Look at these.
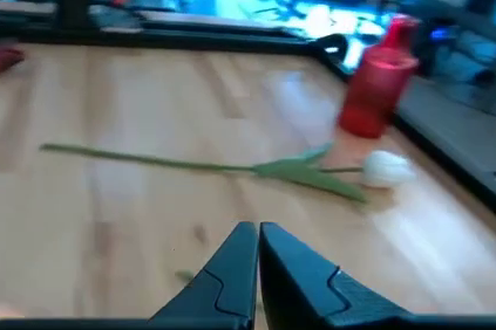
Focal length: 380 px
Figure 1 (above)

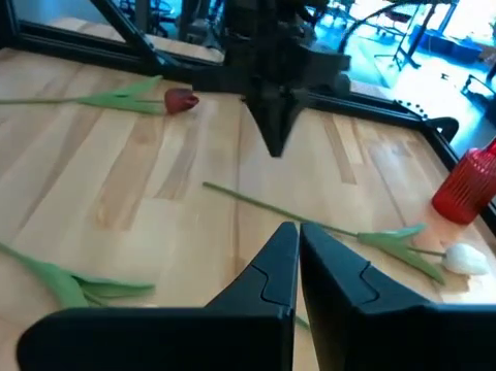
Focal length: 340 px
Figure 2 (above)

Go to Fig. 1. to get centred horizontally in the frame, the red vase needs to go left.
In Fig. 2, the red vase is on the right.
